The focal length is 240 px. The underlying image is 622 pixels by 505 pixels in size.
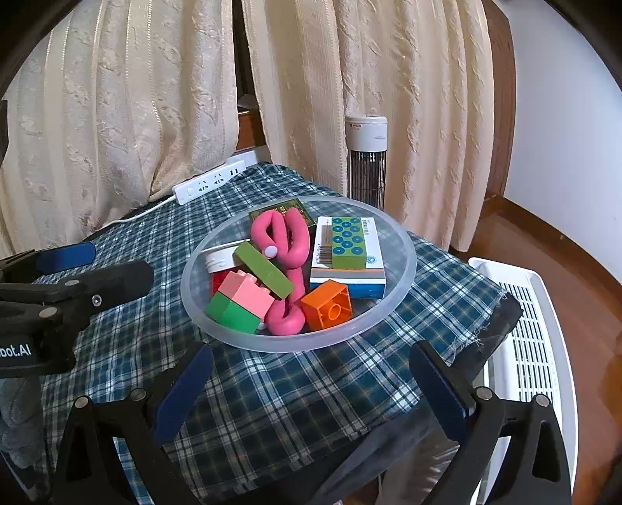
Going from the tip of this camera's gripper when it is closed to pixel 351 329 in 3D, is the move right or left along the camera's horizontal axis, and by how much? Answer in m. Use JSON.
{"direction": "right", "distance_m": 0.023}

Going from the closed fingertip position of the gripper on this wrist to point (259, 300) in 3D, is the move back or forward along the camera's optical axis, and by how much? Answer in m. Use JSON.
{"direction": "forward", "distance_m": 0.044}

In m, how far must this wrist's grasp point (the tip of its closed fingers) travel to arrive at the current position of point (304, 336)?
0.01

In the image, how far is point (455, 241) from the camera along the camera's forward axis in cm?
125.8

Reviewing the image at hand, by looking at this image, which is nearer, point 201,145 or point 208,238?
point 208,238

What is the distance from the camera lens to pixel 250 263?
18.9cm

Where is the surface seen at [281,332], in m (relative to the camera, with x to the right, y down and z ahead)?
(-0.023, 0.043, 0.171)

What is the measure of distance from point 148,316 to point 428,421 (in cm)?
27.6

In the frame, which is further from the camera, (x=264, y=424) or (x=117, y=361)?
(x=117, y=361)

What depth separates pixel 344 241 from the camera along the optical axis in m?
0.20

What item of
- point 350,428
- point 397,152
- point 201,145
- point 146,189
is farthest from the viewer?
point 397,152

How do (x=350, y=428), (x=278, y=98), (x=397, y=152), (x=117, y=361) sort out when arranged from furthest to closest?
(x=397, y=152)
(x=278, y=98)
(x=117, y=361)
(x=350, y=428)

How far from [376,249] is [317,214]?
13.1 cm

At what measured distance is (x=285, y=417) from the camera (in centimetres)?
13.4

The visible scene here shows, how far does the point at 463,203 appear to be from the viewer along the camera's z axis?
1096mm

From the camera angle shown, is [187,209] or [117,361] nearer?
[117,361]

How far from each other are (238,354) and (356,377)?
9.0cm

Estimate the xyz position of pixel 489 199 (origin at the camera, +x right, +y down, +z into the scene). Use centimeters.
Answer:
(161.6, -67.6, 167.4)

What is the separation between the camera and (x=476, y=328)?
16.2 centimetres

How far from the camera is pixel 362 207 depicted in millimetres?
275

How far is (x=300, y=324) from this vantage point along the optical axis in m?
0.17

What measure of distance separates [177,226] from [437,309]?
40.9 cm

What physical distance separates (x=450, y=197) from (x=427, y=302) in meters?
1.08

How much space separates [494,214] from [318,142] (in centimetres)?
211.1

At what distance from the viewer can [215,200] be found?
43.8cm

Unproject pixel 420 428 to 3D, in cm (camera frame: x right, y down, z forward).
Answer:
(6.8, 9.8, 11.8)

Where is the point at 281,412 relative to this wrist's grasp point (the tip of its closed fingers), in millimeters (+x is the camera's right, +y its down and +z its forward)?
(-21, 54, 7)
